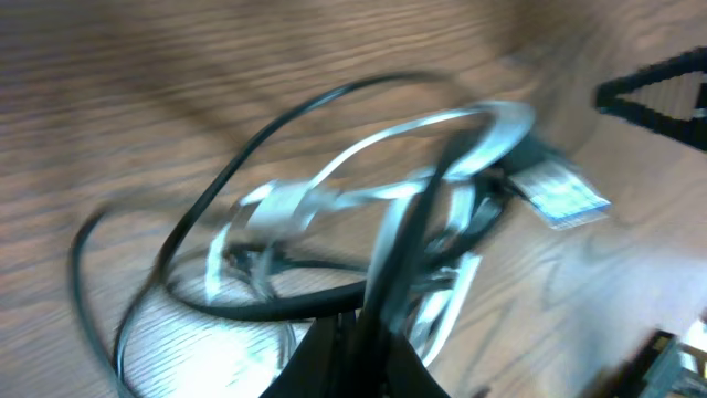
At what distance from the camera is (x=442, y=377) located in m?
0.317

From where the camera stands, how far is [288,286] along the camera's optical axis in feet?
0.791

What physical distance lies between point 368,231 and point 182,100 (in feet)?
0.479

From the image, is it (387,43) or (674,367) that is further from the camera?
(674,367)

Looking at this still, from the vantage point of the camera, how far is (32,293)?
181 mm

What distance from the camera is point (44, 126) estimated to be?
7.22 inches

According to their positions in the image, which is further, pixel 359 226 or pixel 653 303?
pixel 653 303

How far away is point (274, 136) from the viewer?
24.2cm

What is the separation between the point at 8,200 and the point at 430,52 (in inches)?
11.77

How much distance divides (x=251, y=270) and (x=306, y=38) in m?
0.164

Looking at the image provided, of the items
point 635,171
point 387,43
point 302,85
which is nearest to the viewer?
point 302,85

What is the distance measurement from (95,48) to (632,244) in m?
0.608

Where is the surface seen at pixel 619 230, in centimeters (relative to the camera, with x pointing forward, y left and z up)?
(46.3, -34.2, -4.0)

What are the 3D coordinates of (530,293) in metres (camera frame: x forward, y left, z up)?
(0.376, -0.184, -0.099)

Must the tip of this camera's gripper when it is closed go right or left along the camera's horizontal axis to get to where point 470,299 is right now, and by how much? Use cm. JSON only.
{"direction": "right", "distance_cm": 10.7}

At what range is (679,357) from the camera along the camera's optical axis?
498 millimetres

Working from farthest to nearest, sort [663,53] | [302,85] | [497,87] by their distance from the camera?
1. [663,53]
2. [497,87]
3. [302,85]

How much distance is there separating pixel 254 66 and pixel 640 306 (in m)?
0.578

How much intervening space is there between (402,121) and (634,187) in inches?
15.35

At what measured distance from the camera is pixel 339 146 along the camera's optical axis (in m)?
0.266

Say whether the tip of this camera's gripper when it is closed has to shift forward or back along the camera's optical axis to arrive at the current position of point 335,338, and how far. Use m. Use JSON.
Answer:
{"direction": "back", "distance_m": 0.020}

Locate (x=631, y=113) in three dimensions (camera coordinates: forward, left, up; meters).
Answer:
(0.253, -0.196, 0.062)

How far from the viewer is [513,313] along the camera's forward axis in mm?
362

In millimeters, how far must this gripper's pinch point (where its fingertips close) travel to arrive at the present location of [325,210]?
158

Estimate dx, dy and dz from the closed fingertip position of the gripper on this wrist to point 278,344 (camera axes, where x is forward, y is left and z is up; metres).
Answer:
(0.149, 0.052, -0.065)

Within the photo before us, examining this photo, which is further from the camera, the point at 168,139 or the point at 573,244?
the point at 573,244

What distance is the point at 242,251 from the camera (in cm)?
23.0
